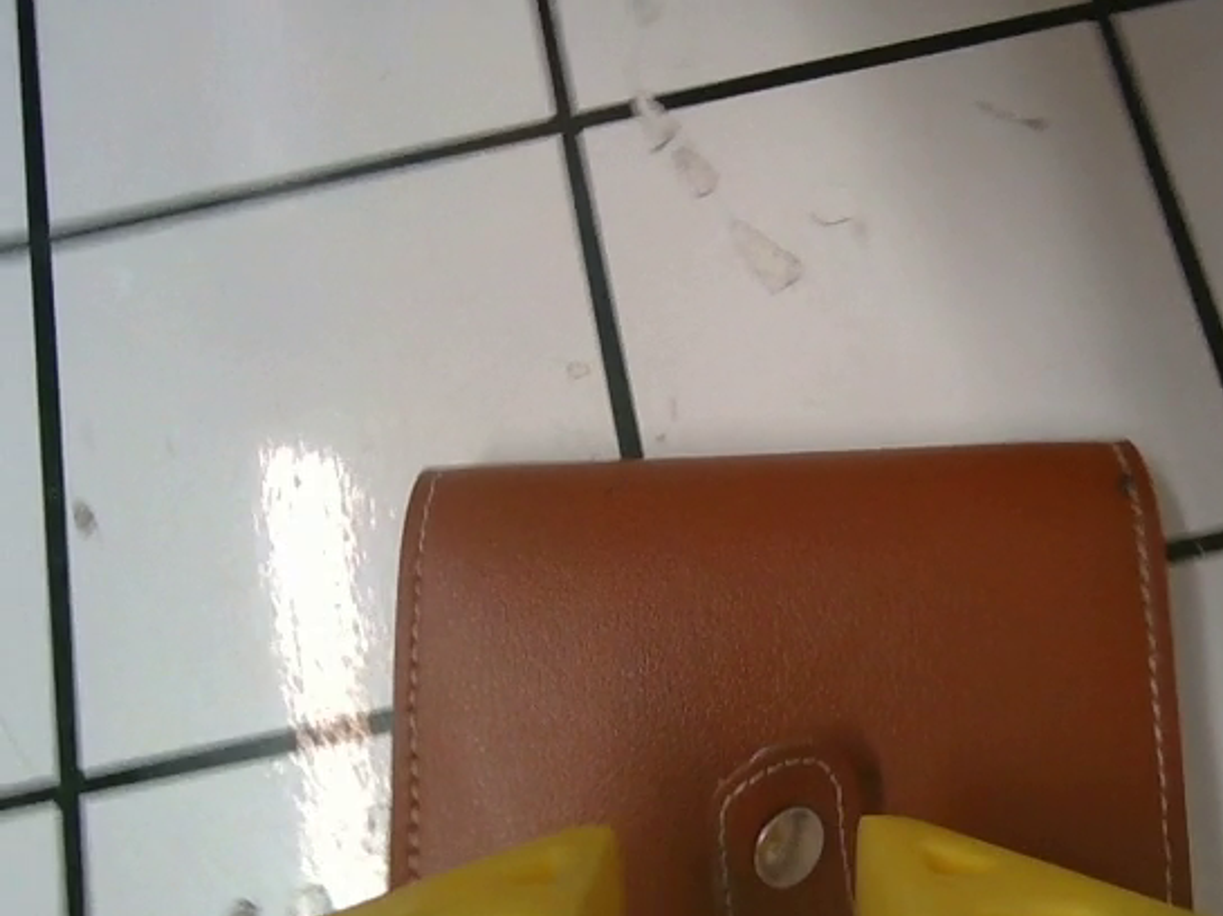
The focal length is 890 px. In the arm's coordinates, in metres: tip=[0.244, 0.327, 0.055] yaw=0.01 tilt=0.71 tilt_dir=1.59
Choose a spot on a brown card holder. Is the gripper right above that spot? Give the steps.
Brown card holder: at (681, 654)
Spot straight below the gripper: (738, 850)
Offset right in the picture ≈ -0.007 m
Offset up in the picture ≈ 0.025 m
Picture right, in the arm's axes = (cos(yaw), sin(yaw)) = (cos(0.01), sin(0.01)) = (1.000, 0.010)
Picture up, in the arm's axes = (-sin(yaw), cos(yaw)) = (-0.010, 1.000)
Move = offset right × picture right + offset up × picture up = -0.007 × (1.000, 0.010) + 0.025 × (-0.010, 1.000) = (-0.007, 0.025) m
Target = tip + move = (0.244, 0.327) + (-0.007, 0.025) = (0.237, 0.352) m
Length of the move = √((-0.007)² + 0.025²) = 0.026 m
Lined up (within 0.02 m)? 0.026 ≥ 0.02, so no
